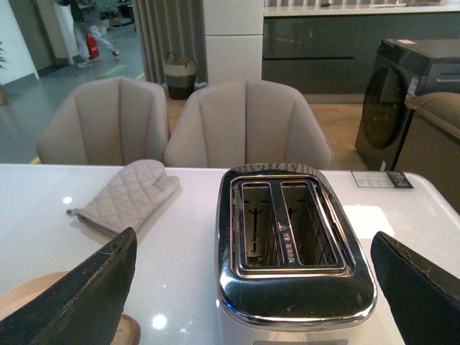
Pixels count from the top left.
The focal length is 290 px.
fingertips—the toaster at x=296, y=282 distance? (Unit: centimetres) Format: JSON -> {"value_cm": 19}
